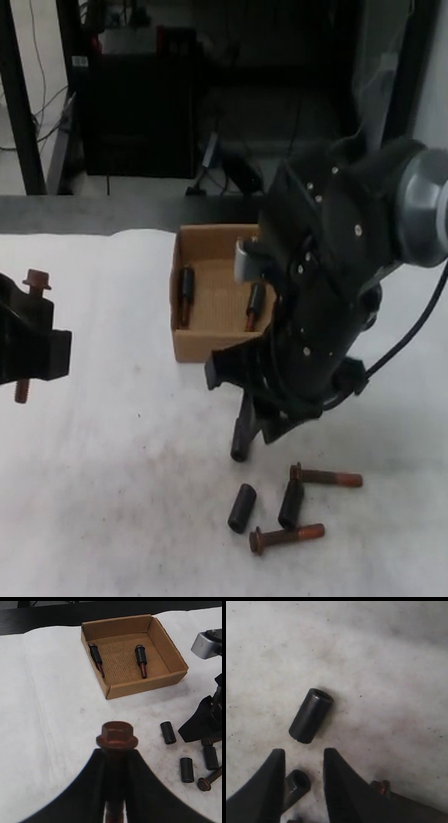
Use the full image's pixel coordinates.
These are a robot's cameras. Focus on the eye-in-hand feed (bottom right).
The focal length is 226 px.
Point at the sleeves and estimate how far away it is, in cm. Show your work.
Position in the image: (311, 715)
Endpoints: (297, 741), (323, 691)
Apparent size = √((323 - 297)² + (741 - 691)²) = 56 px
Actual size ≈ 3.7 cm
Distance = focal length · actual size / apparent size = 226 · 3.7 / 56 = 14.9 cm
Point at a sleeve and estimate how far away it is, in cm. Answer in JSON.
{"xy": [296, 783], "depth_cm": 15.6}
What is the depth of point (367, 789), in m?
0.08
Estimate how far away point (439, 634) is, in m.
0.13
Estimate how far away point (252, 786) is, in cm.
7.9
